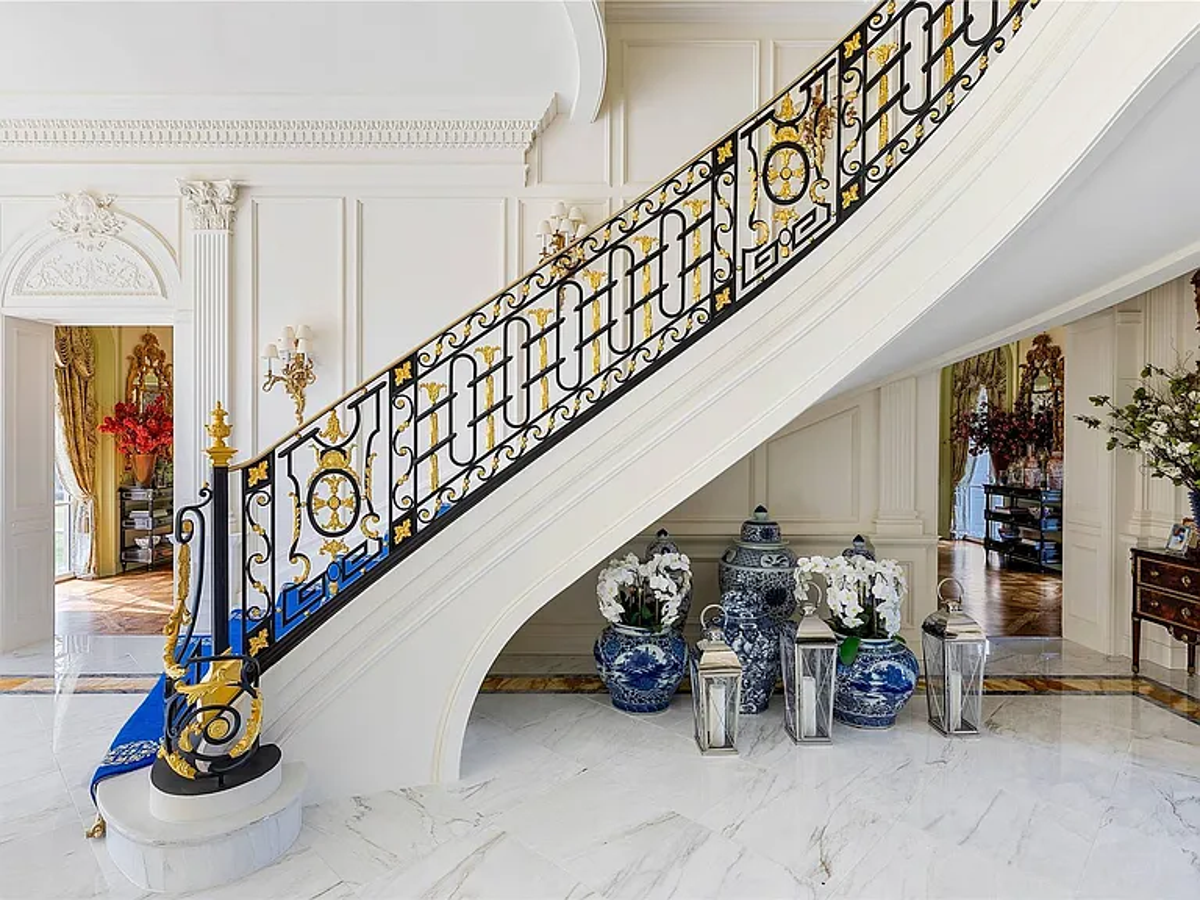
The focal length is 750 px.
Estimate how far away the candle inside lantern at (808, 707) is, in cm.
349.6
